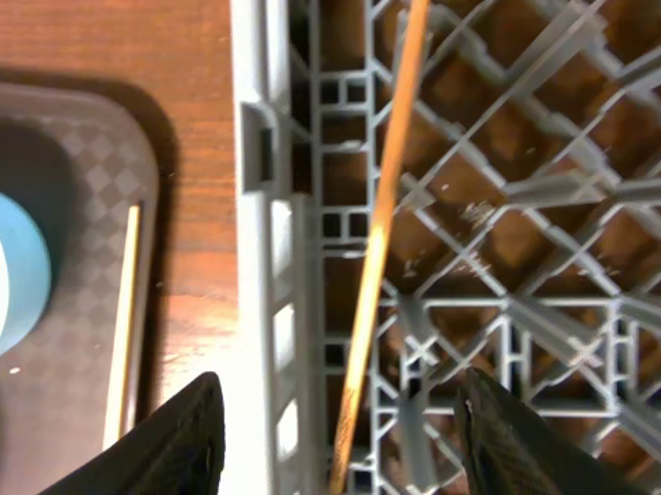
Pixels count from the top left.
which one is more distant point column 171, row 418 or point column 221, row 263
Answer:
I think point column 221, row 263.
Need depth of point column 212, row 160 from the camera.
Answer:
25.0 cm or so.
What's the camera's distance to point column 247, row 162?
Answer:
Estimated at 14.9 cm.
